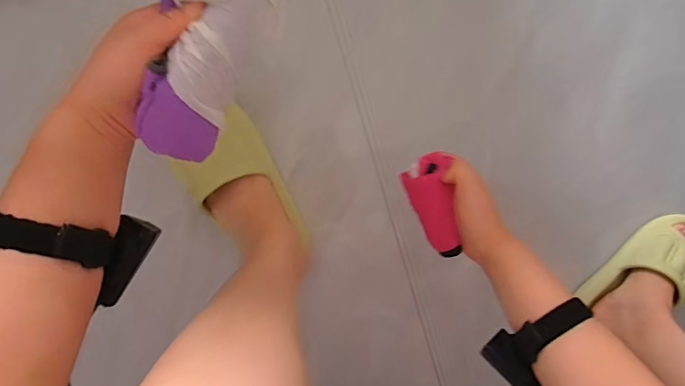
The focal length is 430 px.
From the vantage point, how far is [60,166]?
0.31 m

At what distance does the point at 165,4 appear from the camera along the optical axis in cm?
32.6

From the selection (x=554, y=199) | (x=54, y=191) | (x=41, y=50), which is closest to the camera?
(x=54, y=191)

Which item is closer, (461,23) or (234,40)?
(234,40)

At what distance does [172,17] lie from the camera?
31.9 cm

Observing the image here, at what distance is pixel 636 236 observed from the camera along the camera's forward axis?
2.090ft

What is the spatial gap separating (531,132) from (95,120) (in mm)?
552

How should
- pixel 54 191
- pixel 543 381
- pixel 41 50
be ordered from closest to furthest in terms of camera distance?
pixel 54 191 < pixel 543 381 < pixel 41 50

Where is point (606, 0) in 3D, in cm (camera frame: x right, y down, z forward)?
(39.5, -28.6, 59.7)

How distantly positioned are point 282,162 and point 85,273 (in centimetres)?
31.8

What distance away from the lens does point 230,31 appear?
1.043 ft

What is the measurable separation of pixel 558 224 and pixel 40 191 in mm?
631

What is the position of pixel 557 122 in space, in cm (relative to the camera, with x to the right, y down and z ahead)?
(32.5, -10.6, 61.8)

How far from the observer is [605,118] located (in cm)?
61.0

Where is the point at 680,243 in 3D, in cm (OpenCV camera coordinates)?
(51.0, 7.7, 61.0)

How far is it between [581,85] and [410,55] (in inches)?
10.27

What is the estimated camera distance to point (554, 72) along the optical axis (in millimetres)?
605

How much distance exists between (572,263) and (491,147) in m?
0.22

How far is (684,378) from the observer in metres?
0.48

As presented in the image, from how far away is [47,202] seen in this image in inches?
11.85

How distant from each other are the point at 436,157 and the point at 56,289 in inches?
13.05

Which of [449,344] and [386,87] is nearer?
[386,87]

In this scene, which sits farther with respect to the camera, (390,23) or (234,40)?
(390,23)
